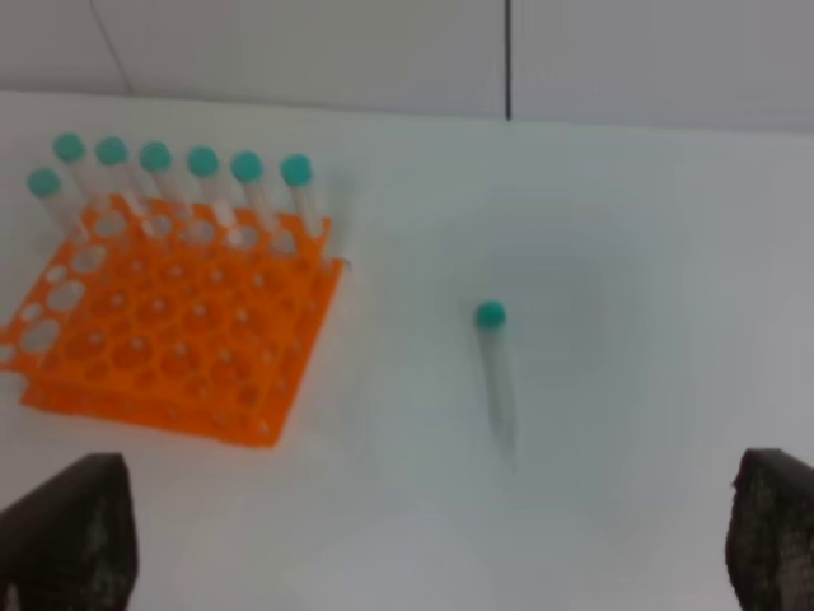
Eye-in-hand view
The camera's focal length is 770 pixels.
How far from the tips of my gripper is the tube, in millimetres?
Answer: Something like 432 mm.
